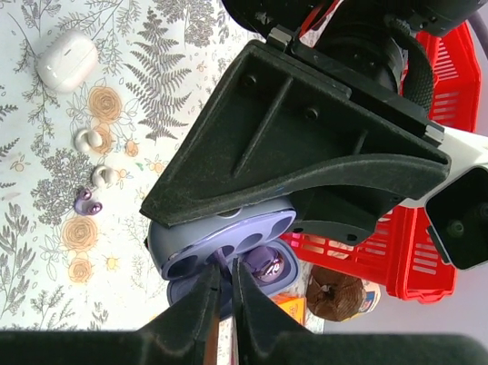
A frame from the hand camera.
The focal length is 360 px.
1. Depth reading at the earbud at (88, 140)? Roughly is fine.
It's 384 mm away.
2. How far do the fingertips need to slide left or right to match up with the earbud at (88, 140)? Roughly is fine.
From here, 152 mm left.
3. Fingertips to the lavender charging case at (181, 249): how far? Roughly is fine.
27 mm away.
